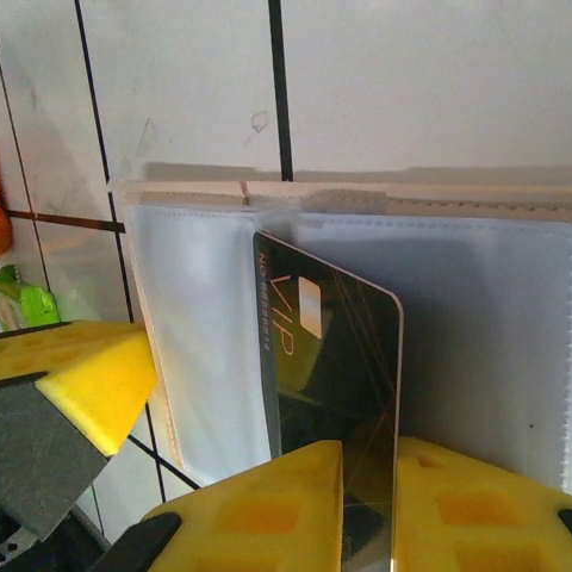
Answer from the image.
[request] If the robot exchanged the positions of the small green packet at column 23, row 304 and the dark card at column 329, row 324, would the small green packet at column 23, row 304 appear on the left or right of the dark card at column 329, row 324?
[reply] right
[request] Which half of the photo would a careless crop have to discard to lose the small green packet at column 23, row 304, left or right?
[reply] left
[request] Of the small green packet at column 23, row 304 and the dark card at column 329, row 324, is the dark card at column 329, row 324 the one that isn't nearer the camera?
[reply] no
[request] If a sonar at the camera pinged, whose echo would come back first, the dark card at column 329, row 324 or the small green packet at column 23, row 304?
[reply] the dark card
